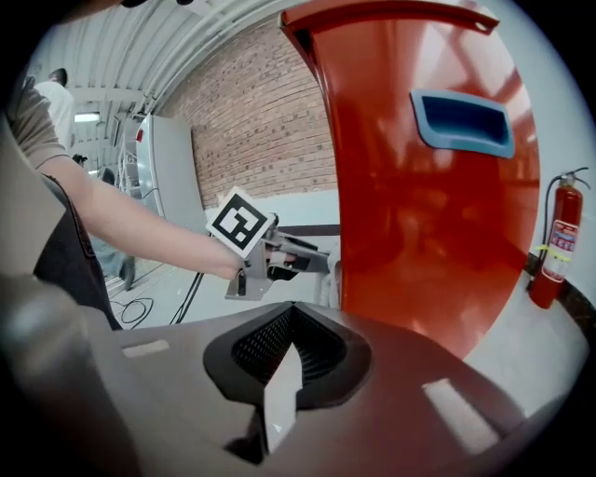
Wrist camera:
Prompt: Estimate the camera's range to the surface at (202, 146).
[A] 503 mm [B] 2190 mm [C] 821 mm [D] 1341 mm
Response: D

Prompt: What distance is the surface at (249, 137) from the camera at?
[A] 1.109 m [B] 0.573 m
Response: A

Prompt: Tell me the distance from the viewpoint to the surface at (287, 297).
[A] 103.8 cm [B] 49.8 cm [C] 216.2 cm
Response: B

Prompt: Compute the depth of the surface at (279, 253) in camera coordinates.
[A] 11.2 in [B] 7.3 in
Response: B

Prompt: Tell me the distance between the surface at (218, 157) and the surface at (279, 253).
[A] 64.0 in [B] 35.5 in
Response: A

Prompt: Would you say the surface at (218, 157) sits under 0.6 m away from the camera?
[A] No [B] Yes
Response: A

